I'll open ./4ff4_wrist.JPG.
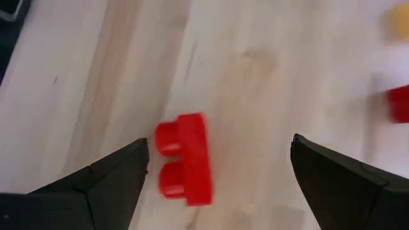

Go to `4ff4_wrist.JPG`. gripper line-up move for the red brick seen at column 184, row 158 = left: 2.5 cm, down: 2.9 cm
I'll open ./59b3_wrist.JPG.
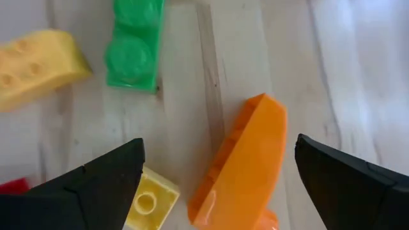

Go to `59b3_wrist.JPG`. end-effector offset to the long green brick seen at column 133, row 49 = left: 5.4 cm, up: 4.8 cm, forward: 3.7 cm
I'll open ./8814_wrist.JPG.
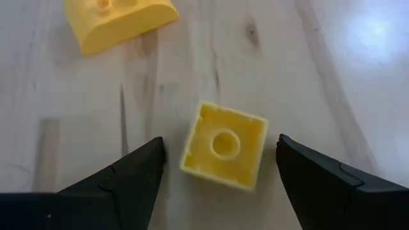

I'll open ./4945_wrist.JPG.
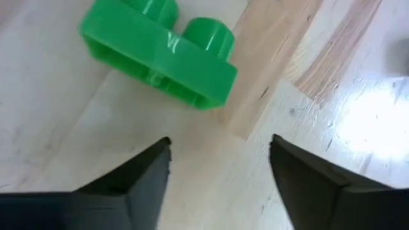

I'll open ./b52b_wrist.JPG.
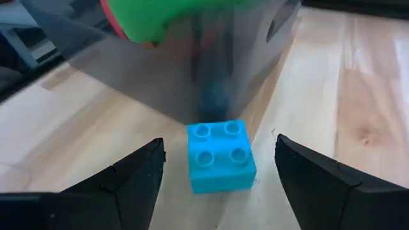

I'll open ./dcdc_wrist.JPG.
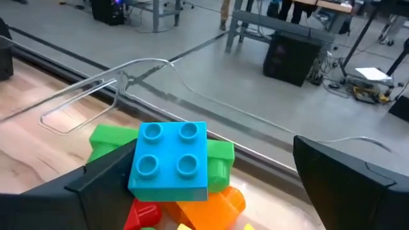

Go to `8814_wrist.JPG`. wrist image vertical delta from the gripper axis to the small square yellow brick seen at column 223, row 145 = up: 0.8 cm
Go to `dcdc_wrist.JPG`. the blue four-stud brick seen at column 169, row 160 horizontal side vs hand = left
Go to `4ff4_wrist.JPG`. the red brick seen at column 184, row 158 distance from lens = 15.2 cm
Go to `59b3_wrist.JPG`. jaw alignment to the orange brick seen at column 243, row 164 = right: 1.5 cm, down: 2.3 cm
